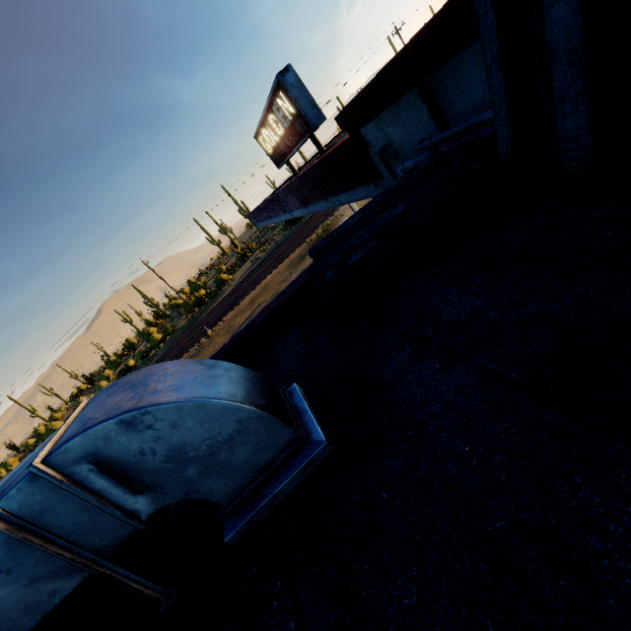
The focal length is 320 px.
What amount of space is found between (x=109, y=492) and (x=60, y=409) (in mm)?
76915

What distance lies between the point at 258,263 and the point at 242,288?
546 centimetres

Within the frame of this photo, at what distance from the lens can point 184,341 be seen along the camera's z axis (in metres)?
29.1

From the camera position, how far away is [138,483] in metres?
1.08

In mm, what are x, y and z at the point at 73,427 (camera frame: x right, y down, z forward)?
(-830, 384, 1082)

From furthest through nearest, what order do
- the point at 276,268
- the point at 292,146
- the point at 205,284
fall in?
the point at 205,284 → the point at 276,268 → the point at 292,146

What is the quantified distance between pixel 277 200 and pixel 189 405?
26.8 feet

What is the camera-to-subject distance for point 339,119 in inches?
134

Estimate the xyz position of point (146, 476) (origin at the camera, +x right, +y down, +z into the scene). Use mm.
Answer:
(-581, 554, 1084)

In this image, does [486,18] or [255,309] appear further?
[255,309]

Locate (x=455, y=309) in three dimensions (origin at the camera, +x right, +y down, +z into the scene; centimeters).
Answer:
(59, -3, 134)

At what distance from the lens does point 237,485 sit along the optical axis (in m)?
1.19

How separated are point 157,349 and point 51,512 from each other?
135 ft

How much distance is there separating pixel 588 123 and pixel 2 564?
2679 millimetres

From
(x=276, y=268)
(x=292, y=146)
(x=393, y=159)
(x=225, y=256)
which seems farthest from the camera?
(x=225, y=256)

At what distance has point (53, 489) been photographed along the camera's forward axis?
3.30 ft

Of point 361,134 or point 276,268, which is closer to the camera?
point 361,134

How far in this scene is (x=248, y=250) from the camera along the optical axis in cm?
4525

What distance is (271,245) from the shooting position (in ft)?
120

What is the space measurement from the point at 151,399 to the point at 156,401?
29mm

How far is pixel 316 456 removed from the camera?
47.1 inches

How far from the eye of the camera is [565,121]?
54.3 inches

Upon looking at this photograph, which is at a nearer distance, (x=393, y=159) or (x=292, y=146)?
(x=393, y=159)
